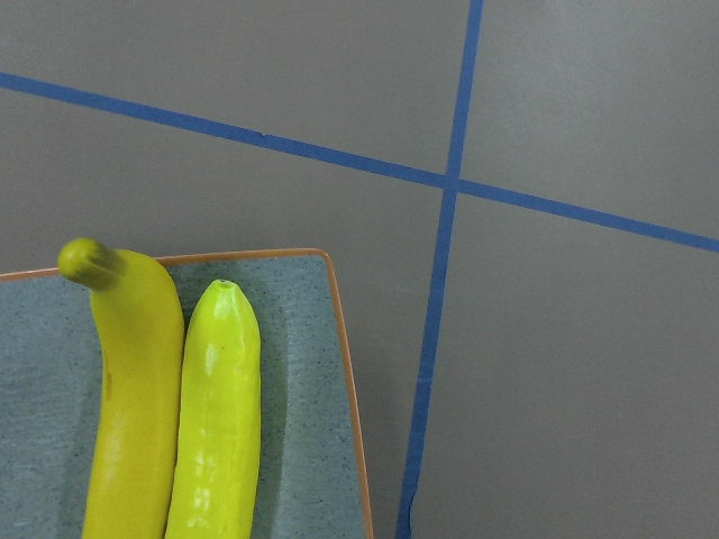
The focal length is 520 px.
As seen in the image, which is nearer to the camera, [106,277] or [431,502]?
[106,277]

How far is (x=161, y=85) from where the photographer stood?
1.123 ft

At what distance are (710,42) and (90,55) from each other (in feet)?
1.57

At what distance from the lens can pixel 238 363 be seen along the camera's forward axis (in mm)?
251

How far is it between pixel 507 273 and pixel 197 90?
0.800ft

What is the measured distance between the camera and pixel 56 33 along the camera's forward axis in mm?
336

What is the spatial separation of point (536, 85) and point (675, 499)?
12.23 inches

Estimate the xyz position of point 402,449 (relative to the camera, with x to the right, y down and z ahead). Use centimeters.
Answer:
(2.7, 11.3, 33.0)

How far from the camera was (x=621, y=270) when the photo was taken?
1.244 ft

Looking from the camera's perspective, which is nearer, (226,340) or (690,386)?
(226,340)

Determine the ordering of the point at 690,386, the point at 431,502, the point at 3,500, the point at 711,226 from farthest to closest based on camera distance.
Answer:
the point at 711,226, the point at 690,386, the point at 431,502, the point at 3,500

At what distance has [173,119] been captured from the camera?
1.115ft

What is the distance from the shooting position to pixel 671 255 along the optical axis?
389 millimetres

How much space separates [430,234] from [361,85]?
116 millimetres

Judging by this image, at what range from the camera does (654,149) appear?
0.40 m

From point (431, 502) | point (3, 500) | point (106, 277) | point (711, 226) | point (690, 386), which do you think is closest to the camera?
point (106, 277)

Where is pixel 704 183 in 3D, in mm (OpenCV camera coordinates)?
(269, -69, 405)

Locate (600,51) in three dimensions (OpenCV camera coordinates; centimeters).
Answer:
(19.0, -17.4, 40.9)

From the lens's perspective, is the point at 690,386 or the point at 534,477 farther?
the point at 690,386

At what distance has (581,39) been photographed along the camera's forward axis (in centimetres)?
40.8

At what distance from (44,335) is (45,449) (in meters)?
0.06

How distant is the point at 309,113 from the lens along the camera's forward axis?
0.36 meters

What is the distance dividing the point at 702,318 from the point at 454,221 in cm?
20.1
